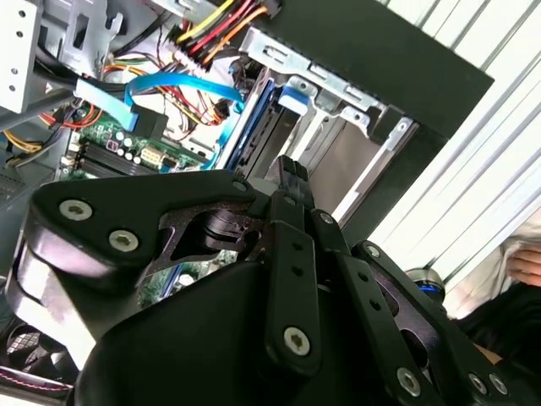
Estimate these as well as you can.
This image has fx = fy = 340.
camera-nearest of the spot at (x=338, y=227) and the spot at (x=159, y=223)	The spot at (x=159, y=223)
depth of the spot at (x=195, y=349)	62 mm
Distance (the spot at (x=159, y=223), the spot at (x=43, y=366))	365 mm
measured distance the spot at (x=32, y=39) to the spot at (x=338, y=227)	181 mm
